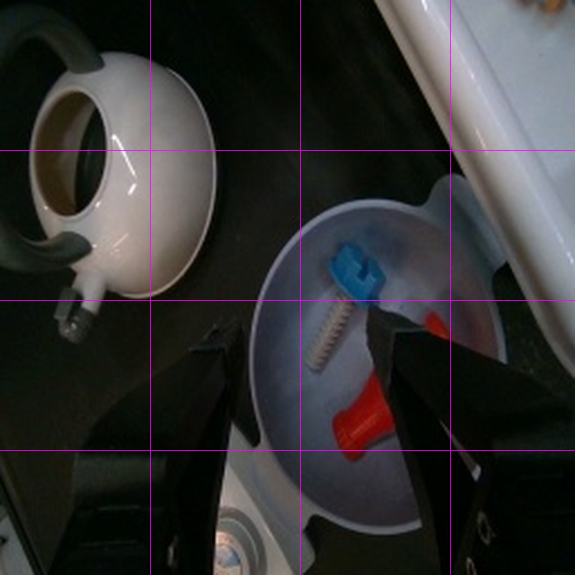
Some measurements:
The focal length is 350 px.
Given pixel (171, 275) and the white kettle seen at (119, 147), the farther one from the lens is pixel (171, 275).
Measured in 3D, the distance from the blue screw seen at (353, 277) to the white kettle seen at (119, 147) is 138 mm.
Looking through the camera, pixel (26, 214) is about 299 mm away.
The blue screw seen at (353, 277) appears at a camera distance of 188 mm.
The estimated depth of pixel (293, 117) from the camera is 233 mm.
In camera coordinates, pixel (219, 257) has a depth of 245 mm.
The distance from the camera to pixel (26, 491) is 288 mm.
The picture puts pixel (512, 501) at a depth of 69 mm.
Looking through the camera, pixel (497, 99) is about 103 mm away.
